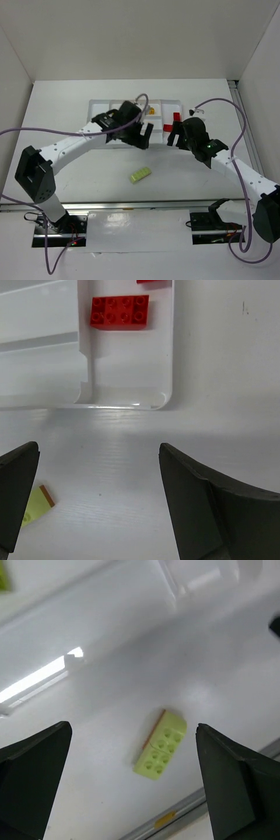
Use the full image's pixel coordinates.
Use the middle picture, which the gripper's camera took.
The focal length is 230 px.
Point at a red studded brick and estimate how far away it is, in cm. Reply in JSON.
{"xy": [120, 311], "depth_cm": 24.6}
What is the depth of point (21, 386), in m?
0.30
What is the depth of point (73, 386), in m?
0.28
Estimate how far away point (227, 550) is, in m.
0.07
